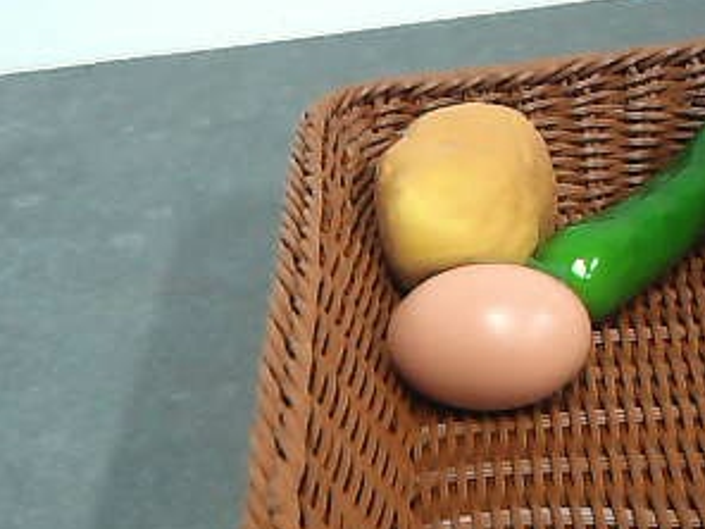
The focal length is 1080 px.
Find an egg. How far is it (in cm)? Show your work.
Position in the image: (484, 337)
Endpoints: (389, 337), (591, 337)
Size in pixels = 591 - 389 = 202 px
Actual size ≈ 5.8 cm
Distance from the camera = focal length · actual size / size in pixels = 1080 · 5.8 / 202 = 31.0 cm
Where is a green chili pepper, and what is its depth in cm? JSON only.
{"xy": [613, 253], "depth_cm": 34.8}
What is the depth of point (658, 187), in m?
0.376
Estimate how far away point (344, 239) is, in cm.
34.7
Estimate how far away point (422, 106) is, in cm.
42.8
